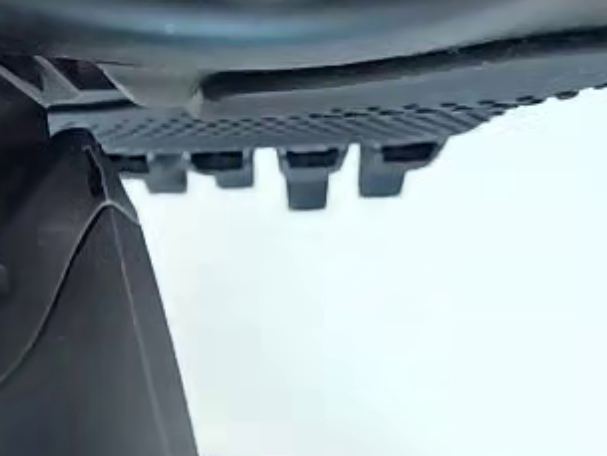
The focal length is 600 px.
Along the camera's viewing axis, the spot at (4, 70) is 2.3 inches out.
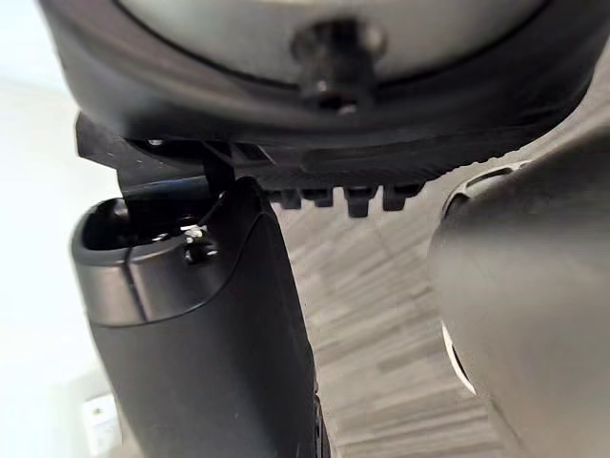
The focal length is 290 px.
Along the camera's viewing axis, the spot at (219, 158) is 2.6 inches out.
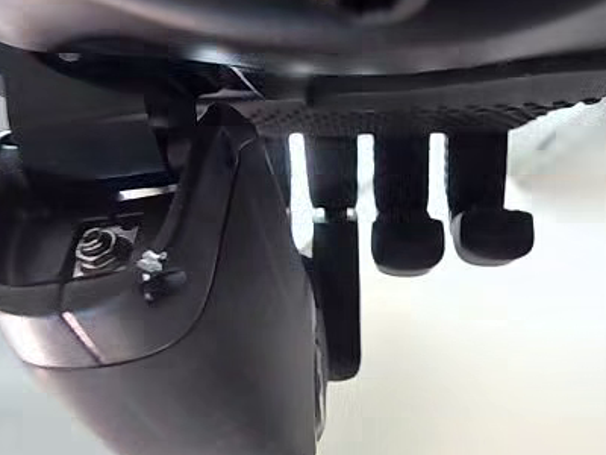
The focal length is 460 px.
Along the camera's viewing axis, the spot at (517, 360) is 36.1 inches out.
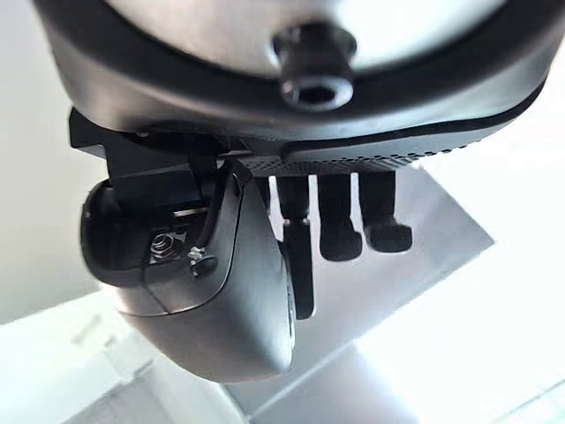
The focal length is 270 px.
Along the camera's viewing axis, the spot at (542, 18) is 1.7 inches out.
